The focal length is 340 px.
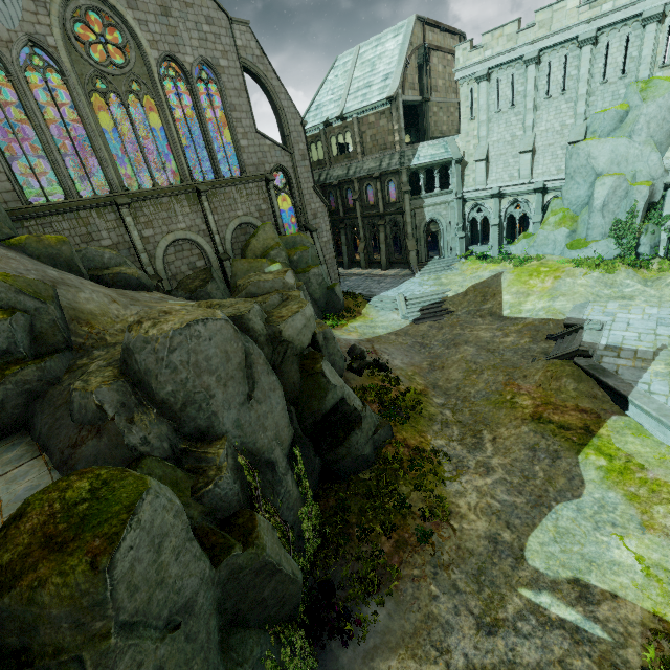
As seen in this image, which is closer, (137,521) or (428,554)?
(137,521)

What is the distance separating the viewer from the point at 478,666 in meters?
7.65

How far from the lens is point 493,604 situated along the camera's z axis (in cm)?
870

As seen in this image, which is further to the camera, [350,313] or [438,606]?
[350,313]

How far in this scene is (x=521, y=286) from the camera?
23281 millimetres

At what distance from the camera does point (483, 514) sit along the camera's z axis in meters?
10.8

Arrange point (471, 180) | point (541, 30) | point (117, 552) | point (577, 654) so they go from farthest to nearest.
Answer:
point (471, 180) > point (541, 30) > point (577, 654) > point (117, 552)

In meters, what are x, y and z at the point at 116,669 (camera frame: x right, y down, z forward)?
(-2.72, 4.17, 4.17)

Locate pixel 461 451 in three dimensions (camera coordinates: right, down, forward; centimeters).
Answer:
(507, 470, 1348)

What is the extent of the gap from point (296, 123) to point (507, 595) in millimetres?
30851

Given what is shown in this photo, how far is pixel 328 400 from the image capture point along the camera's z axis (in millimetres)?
11508

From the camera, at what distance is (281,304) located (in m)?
12.6

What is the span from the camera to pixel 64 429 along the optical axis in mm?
7504

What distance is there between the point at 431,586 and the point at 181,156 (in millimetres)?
24826

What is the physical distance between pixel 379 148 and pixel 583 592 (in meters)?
33.1

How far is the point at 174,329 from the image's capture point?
736 cm

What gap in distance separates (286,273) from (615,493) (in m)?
13.9

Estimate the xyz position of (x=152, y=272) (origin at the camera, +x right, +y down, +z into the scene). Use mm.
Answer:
(-11034, -3762, 20234)

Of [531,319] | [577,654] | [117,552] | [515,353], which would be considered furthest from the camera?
[531,319]

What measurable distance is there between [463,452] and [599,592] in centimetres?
550

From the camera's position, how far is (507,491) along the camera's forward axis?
11.4 metres

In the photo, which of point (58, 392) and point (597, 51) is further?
point (597, 51)

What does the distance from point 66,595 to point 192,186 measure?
72.2 ft
